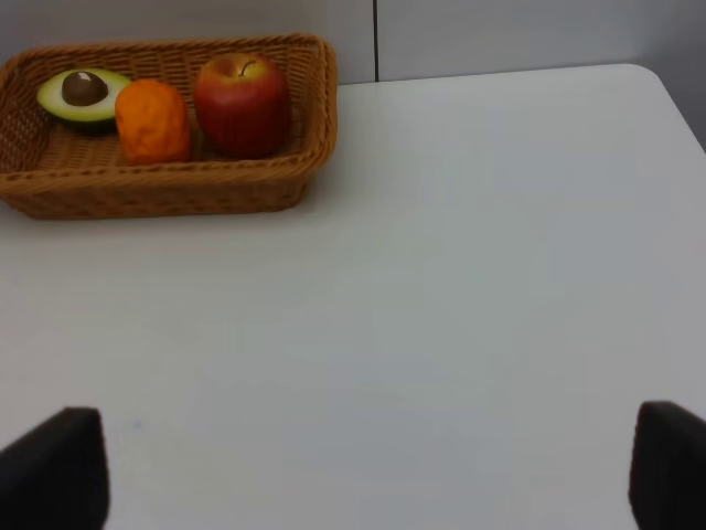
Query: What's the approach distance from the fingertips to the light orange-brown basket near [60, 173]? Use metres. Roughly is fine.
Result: Roughly 0.39 m
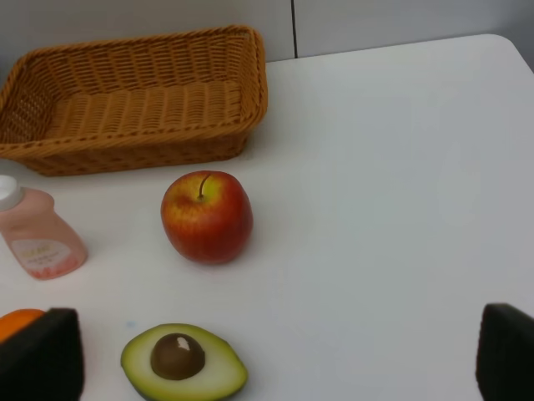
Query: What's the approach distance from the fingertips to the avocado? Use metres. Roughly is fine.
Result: Roughly 0.18 m
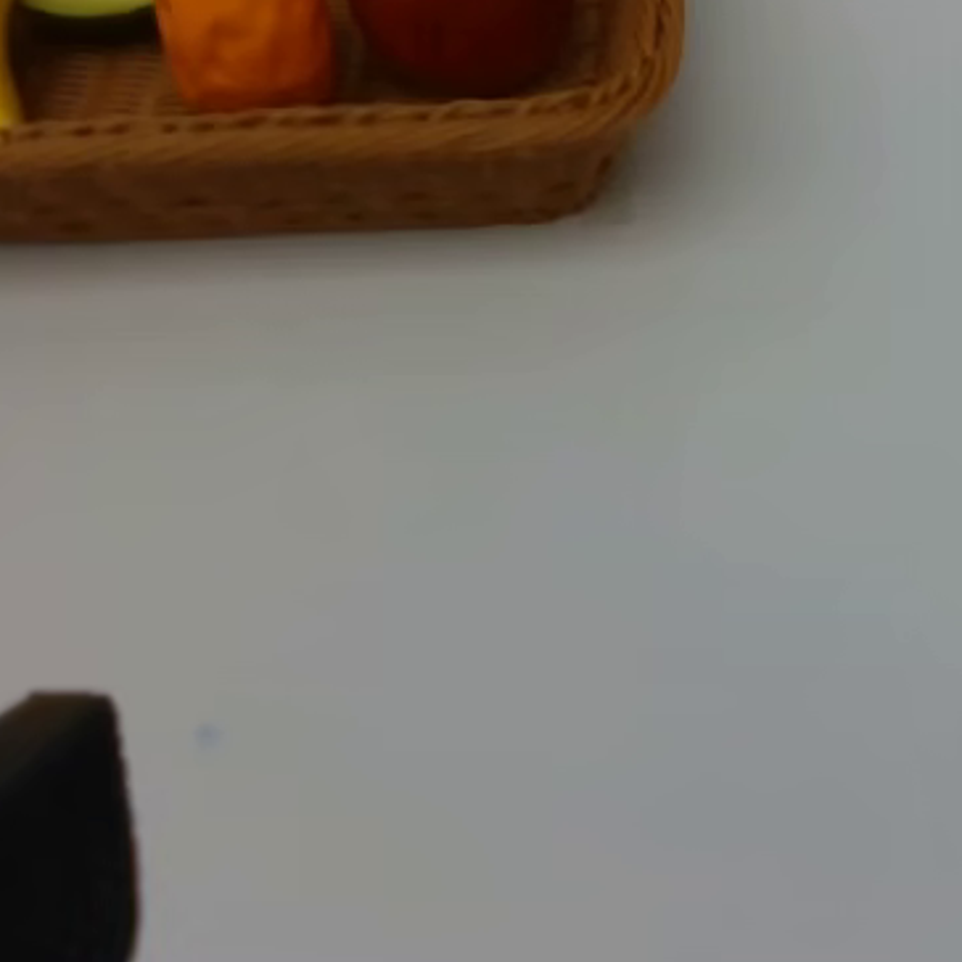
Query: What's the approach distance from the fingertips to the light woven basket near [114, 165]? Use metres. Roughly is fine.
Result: Roughly 0.38 m
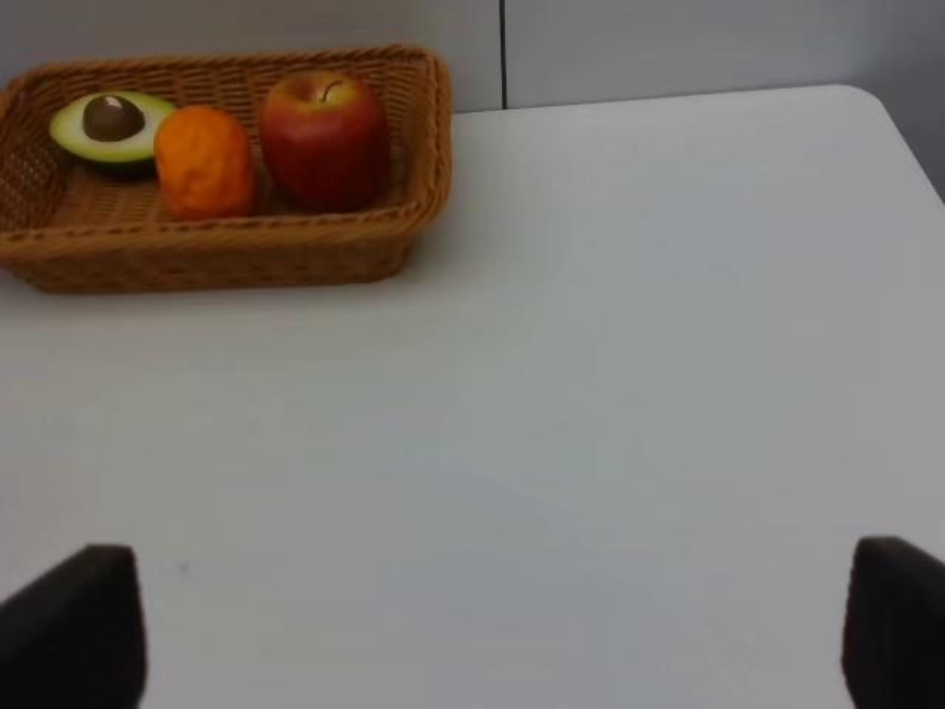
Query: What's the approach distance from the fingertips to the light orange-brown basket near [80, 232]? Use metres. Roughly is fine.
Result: Roughly 0.39 m
